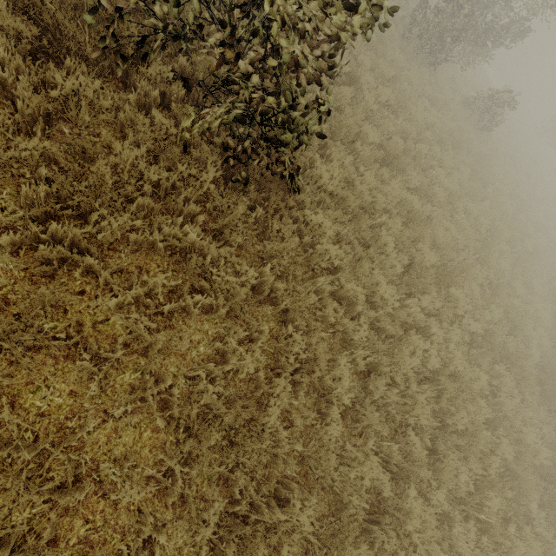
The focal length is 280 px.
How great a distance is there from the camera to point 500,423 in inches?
239

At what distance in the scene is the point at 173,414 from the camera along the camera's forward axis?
9.91ft

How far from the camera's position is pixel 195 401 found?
10.5 ft

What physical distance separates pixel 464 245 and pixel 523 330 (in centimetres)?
352

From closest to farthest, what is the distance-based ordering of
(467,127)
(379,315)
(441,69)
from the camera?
(379,315) → (467,127) → (441,69)

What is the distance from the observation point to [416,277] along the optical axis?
638 cm

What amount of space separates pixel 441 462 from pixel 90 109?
7874mm

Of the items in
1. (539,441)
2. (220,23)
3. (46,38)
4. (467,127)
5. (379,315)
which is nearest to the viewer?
(220,23)

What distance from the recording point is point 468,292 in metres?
7.38

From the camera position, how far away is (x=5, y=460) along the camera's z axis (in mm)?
2254

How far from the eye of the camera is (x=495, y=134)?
1959 cm

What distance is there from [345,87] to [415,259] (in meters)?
5.17

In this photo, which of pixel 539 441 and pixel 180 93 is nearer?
pixel 180 93

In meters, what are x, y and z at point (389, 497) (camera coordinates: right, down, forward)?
(1.61, 3.16, 4.01)

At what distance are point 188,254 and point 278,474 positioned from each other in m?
2.92

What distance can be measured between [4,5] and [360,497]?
7529 mm

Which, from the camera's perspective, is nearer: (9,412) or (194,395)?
(9,412)

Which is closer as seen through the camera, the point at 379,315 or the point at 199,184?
the point at 199,184

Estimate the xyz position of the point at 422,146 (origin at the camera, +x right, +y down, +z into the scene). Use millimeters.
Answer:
(4931, -4487, 9477)

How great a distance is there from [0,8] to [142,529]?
225 inches

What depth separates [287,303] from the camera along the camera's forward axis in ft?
13.6

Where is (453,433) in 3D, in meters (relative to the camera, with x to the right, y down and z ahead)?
(3.43, 3.04, 5.42)
